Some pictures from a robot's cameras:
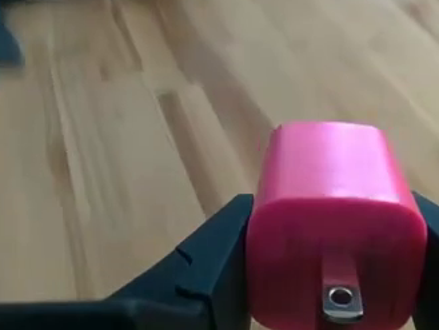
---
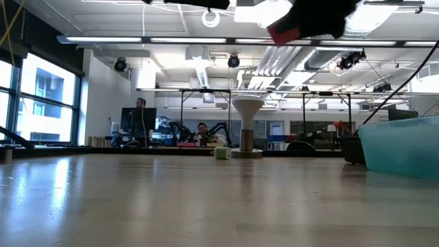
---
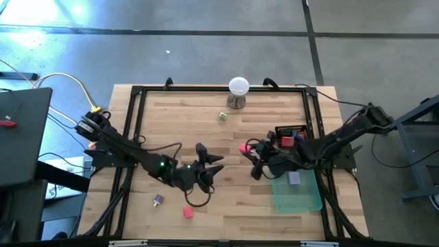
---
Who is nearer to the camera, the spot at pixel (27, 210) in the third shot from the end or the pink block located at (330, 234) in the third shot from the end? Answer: pink block located at (330, 234) in the third shot from the end
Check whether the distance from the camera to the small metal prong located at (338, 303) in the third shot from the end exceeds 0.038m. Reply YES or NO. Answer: YES
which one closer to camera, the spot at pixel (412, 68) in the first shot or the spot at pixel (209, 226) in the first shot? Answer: spot at pixel (209, 226) in the first shot
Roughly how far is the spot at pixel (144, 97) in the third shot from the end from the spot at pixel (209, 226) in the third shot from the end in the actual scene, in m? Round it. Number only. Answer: 0.37
